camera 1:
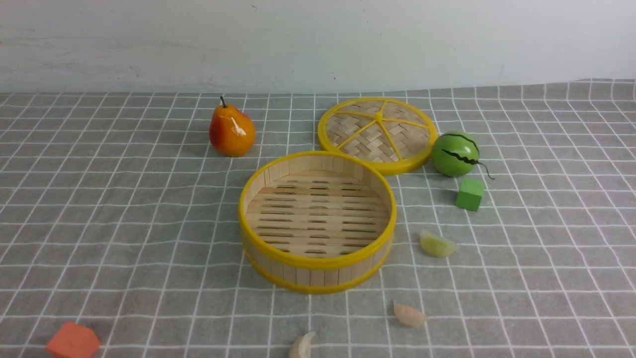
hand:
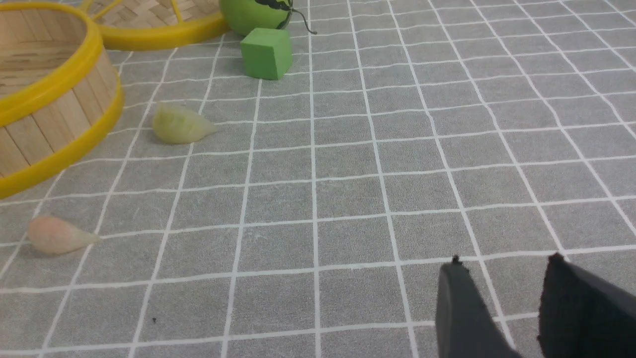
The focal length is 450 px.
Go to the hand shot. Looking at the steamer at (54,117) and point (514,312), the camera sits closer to point (514,312).
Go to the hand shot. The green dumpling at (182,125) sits 35 centimetres from the camera.
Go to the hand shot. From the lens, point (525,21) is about 47 centimetres away.
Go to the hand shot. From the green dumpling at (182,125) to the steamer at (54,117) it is 9 centimetres.
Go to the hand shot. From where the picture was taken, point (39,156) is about 33 centimetres away.
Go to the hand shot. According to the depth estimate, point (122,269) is 28 centimetres from the camera.
